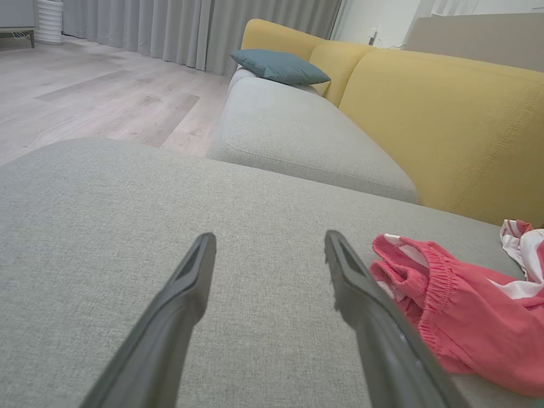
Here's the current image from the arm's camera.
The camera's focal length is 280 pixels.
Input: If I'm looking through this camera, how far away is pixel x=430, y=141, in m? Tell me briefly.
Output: Along the camera's viewing axis, pixel x=430, y=141 is 0.805 m out.
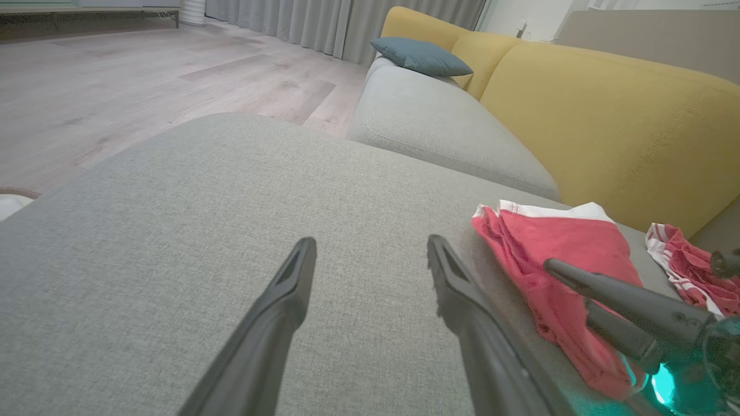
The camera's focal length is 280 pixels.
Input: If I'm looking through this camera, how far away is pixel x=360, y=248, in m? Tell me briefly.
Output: Along the camera's viewing axis, pixel x=360, y=248 is 0.255 m out.
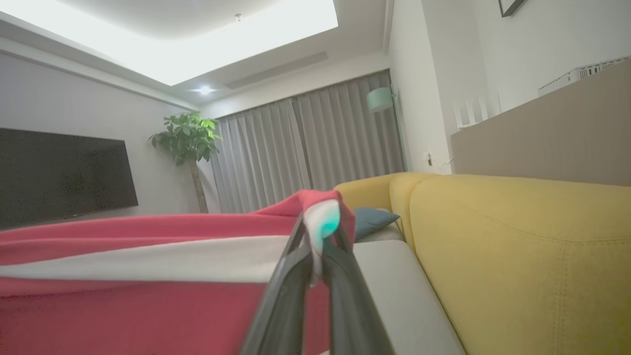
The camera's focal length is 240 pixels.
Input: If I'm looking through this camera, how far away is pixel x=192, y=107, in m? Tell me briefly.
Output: Along the camera's viewing axis, pixel x=192, y=107 is 3.741 m out.
